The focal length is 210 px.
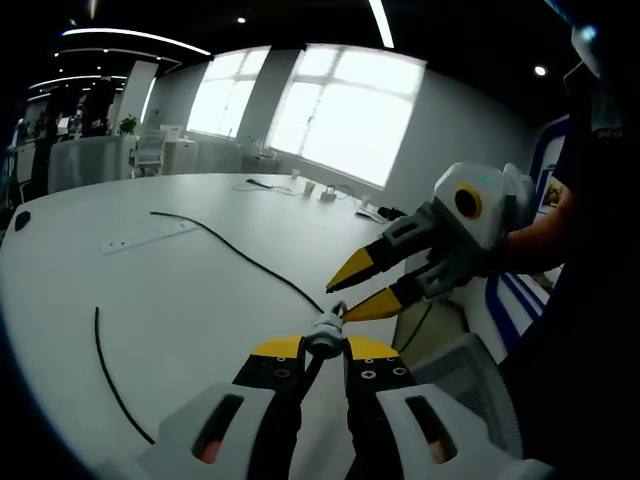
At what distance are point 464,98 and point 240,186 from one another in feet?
8.373

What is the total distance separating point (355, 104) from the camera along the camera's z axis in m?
2.238

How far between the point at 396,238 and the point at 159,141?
382.9 centimetres

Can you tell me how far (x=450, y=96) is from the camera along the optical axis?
1.680 metres

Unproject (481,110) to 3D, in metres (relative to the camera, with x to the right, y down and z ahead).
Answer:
(1.816, -1.513, 1.549)

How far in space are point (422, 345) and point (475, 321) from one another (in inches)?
31.11

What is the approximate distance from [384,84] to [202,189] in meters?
2.457

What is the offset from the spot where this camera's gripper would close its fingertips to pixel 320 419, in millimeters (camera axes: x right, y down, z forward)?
(-7, 173, 88)

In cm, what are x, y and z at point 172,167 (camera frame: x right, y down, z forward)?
(-258.9, -128.3, 278.6)

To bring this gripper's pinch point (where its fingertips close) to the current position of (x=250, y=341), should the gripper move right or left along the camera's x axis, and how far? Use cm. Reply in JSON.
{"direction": "left", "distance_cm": 11.7}

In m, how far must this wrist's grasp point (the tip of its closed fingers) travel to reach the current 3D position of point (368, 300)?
0.061

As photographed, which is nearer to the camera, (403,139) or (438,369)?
(438,369)

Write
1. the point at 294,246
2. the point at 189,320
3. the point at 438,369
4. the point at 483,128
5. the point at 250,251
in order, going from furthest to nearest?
1. the point at 483,128
2. the point at 294,246
3. the point at 250,251
4. the point at 189,320
5. the point at 438,369

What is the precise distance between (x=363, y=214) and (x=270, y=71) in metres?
3.105

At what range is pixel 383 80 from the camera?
1.997 meters

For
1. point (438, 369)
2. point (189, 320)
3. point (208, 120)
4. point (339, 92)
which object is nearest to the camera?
point (438, 369)

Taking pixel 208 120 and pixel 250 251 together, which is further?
pixel 208 120

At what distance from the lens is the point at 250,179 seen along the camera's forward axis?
1298 mm

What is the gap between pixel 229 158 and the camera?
1843mm

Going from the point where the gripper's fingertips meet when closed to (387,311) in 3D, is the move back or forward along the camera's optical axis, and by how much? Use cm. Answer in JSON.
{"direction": "forward", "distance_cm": 4.2}

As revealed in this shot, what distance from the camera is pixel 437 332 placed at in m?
1.741

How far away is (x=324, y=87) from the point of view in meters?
2.338

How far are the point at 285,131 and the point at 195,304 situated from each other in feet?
9.887

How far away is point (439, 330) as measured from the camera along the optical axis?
69.80 inches

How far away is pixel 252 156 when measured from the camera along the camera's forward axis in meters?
2.360

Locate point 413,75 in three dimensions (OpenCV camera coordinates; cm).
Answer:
(110.7, -204.9, 181.5)

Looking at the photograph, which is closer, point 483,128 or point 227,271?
point 227,271
